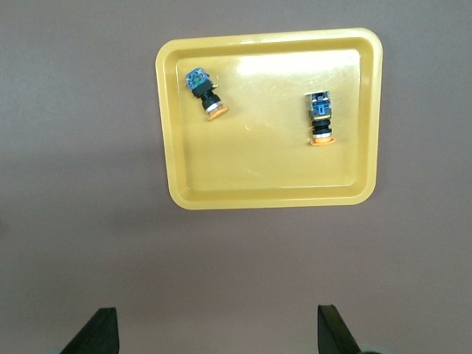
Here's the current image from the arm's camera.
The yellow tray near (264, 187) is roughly 332 mm across.
